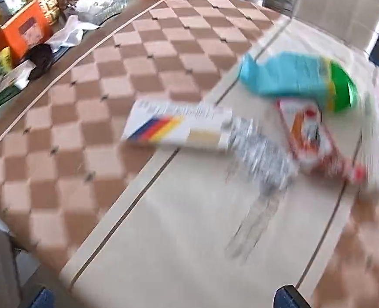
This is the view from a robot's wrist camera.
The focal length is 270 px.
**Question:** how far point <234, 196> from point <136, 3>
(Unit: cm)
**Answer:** 53.1 centimeters

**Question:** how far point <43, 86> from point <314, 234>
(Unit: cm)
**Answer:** 49.6 centimeters

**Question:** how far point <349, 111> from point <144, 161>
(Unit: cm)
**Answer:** 34.6 centimeters

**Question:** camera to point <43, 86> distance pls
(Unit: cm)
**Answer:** 43.1 centimeters

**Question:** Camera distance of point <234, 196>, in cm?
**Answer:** 31.7 centimeters

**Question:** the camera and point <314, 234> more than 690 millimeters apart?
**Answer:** nope

